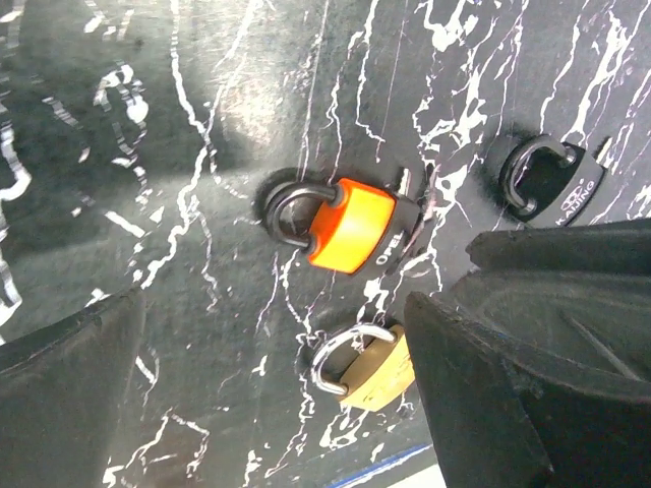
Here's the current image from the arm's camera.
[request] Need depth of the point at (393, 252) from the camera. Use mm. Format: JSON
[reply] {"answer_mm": 222}
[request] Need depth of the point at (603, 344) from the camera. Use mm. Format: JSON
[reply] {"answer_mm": 151}
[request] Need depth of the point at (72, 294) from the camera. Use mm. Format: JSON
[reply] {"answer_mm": 166}
